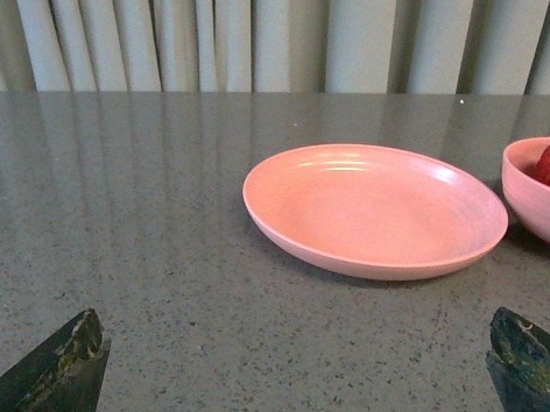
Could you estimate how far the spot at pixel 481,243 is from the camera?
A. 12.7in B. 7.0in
A.
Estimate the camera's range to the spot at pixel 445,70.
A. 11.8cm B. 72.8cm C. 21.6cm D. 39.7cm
B.
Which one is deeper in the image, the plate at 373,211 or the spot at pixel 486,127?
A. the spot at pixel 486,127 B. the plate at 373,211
A.
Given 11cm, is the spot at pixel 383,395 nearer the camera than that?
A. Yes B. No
B.
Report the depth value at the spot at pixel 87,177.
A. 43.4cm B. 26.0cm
A.
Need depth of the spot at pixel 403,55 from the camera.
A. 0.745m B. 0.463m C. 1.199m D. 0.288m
A.
